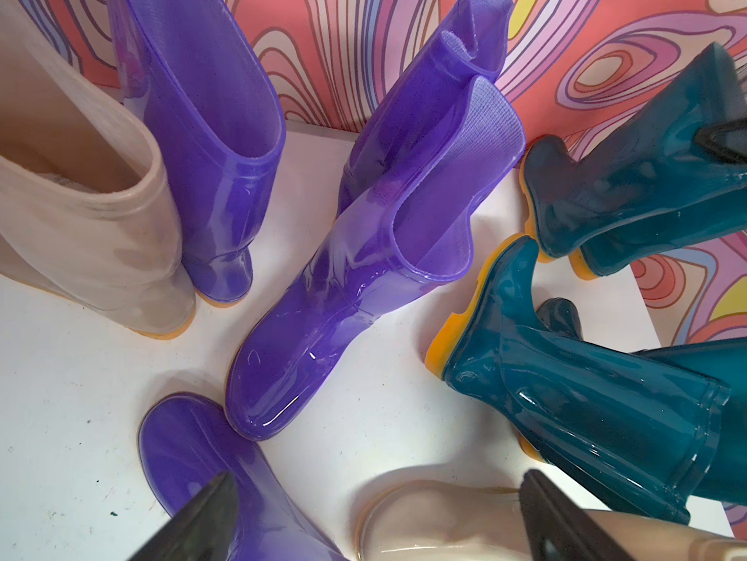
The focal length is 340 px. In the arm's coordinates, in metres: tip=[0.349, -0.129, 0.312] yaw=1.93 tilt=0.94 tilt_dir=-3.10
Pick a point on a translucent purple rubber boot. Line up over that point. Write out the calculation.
Translucent purple rubber boot: pixel (199, 91)
Spot straight below the gripper: (266, 466)
Error right in the picture ~ -0.075 m
Error up in the picture ~ 0.153 m
Picture right, in the arm's axes = (cos(yaw), sin(yaw)) = (cos(1.93), sin(1.93)) = (-0.352, 0.936)
Picture up, in the arm's axes = (-sin(yaw), cos(yaw)) = (-0.936, -0.352)
Move = error right * picture right + error up * picture up = -0.075 * (-0.352, 0.936) + 0.153 * (-0.936, -0.352) = (-0.117, -0.124) m
Target = tip + move = (0.349, -0.129) + (-0.117, -0.124) = (0.232, -0.253) m
Distance to move = sqrt((-0.117)**2 + (-0.124)**2) = 0.170 m
Lined up already (within 0.02 m)? 0.170 >= 0.02, so no
